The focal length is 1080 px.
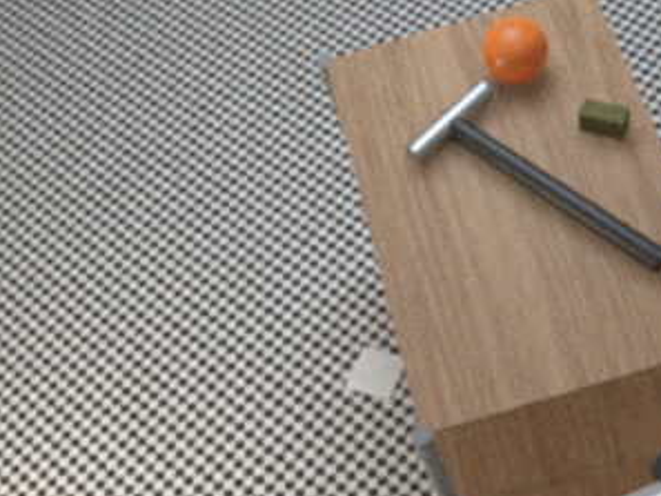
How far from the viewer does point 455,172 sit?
3.717ft

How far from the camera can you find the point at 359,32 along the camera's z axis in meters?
1.89

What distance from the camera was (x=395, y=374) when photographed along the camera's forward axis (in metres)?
1.49

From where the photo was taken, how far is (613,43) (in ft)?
3.87

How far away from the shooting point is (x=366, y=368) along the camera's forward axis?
1.51 metres

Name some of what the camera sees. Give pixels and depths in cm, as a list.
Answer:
- hammer (530, 176): 107.6 cm
- block (604, 118): 109.0 cm

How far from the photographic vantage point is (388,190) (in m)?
1.14

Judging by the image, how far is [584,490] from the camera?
1.33 metres

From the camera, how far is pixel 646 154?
3.565 ft
